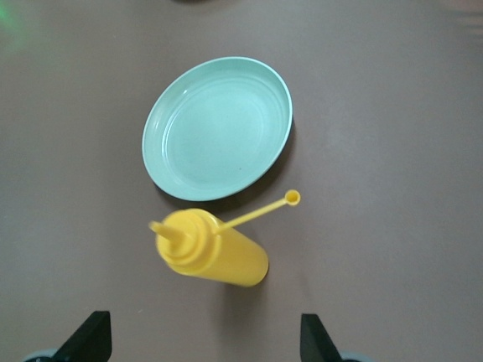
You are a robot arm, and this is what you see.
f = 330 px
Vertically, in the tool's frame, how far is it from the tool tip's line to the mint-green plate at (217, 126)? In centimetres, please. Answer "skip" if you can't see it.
12.6 cm up
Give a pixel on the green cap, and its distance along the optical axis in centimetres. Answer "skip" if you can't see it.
skip
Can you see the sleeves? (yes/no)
No
